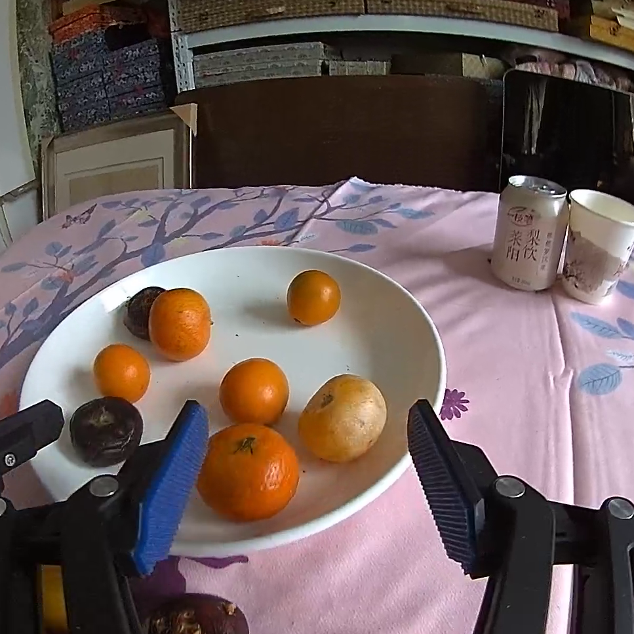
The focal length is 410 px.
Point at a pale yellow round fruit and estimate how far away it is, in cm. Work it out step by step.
Pixel: (345, 416)
Endpoints: (314, 454), (373, 383)
Apparent span = sqrt((373 - 314)^2 + (454 - 383)^2) = 92 px
Physical span ≈ 4.3 cm
Depth = focal length * physical span / apparent span = 410 * 4.3 / 92 = 19.2 cm
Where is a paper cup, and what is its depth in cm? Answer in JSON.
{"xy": [603, 223], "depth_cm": 24.7}
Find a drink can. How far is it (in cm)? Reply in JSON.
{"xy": [534, 208], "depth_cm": 28.0}
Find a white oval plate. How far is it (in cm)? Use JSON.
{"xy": [381, 336], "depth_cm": 26.1}
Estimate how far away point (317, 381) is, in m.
0.24
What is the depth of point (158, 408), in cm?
22.8
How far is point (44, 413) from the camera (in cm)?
13.7
